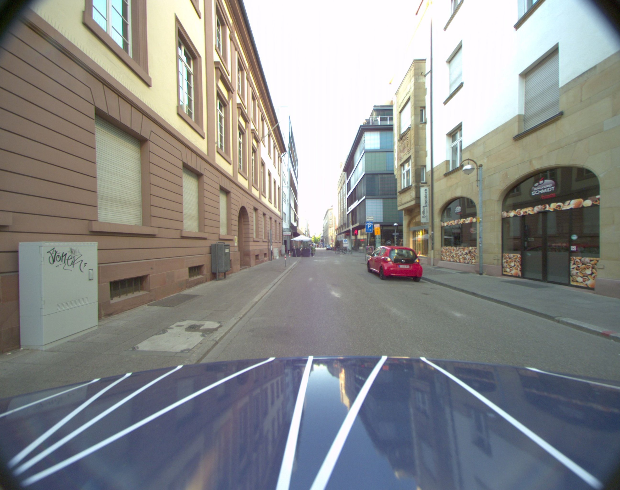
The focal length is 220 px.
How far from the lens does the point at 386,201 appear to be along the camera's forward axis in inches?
1140

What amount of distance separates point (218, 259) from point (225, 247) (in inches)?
21.8

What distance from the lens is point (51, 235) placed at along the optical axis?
3.42 metres

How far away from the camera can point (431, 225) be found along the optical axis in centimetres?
1333

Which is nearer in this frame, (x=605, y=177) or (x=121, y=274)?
(x=121, y=274)

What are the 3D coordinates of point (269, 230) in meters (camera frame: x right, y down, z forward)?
(-3.81, -1.53, 19.75)

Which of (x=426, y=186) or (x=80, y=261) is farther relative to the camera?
(x=426, y=186)

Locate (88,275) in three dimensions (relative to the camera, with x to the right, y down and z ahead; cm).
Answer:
(-368, 47, 360)

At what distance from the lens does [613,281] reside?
17.1ft

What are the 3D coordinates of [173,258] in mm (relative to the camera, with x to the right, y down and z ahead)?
(-4025, 328, 6336)

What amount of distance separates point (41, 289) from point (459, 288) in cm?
1011

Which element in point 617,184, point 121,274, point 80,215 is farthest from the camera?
point 617,184

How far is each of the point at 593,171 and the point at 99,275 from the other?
11560mm

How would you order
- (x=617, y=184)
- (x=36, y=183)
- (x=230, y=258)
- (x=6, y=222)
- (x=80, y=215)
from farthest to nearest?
(x=230, y=258) > (x=617, y=184) > (x=80, y=215) > (x=36, y=183) > (x=6, y=222)

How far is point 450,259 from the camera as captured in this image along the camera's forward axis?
1193cm

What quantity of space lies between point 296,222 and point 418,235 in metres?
34.5

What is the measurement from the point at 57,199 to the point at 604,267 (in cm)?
1152

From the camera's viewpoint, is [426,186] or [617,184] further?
[426,186]

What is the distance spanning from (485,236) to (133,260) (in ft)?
39.7

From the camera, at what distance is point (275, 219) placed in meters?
23.1

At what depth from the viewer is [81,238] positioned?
12.6 feet

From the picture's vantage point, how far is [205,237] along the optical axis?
8103mm

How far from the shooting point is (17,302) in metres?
2.88
